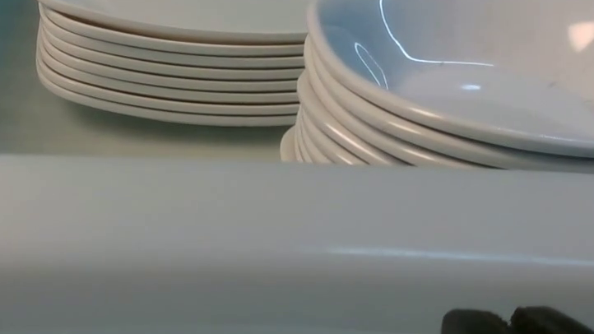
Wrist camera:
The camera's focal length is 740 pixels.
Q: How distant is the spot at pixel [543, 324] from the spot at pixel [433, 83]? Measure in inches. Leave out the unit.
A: 7
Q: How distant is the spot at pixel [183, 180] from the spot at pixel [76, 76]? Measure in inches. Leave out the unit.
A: 10
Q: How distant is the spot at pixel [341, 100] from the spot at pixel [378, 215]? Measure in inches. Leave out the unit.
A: 4
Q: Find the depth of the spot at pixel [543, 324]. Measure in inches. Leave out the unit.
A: 4
